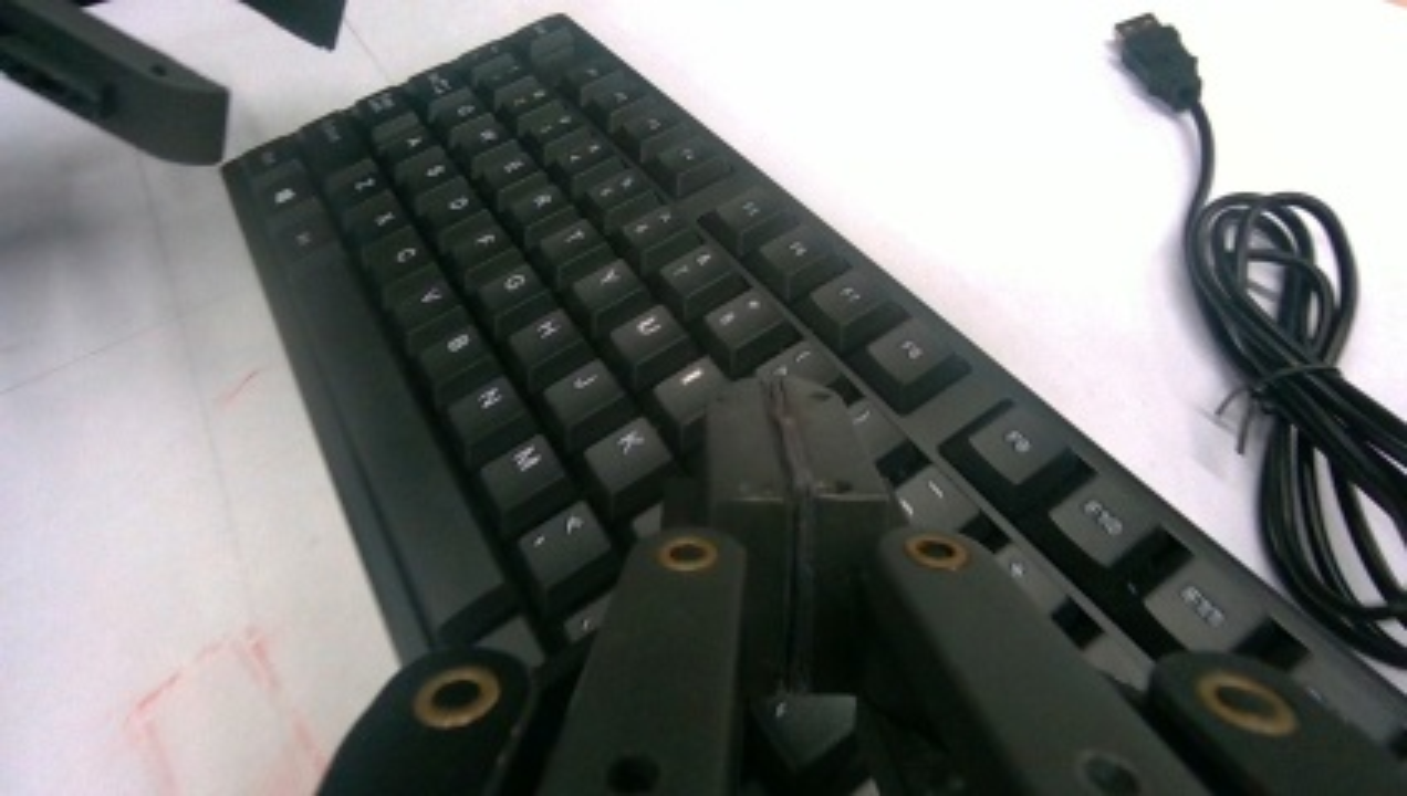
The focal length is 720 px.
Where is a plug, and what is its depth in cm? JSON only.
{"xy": [1156, 58], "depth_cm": 22.7}
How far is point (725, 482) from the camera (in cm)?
8.3
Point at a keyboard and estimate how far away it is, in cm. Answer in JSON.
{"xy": [539, 263], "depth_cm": 18.1}
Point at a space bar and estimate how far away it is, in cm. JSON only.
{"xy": [452, 572], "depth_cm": 13.3}
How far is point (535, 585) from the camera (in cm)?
13.0
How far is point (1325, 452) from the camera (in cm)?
14.1
